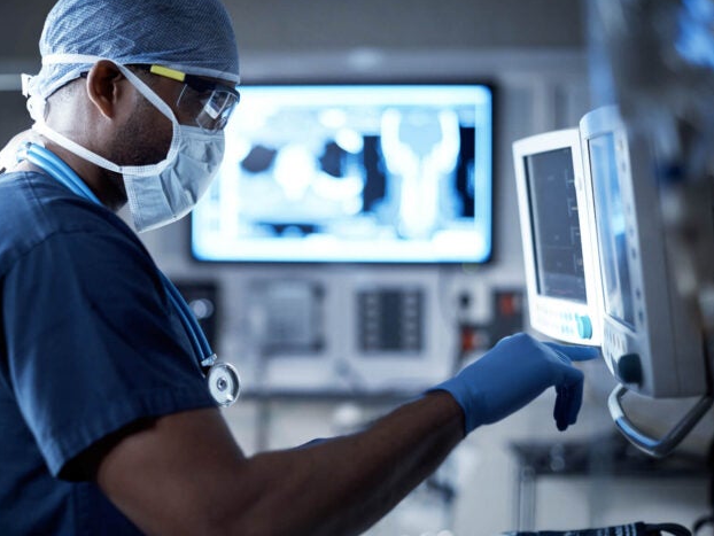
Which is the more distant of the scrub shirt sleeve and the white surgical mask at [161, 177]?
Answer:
The white surgical mask is further.
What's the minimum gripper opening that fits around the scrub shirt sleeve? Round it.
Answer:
Approximately 0.2m.
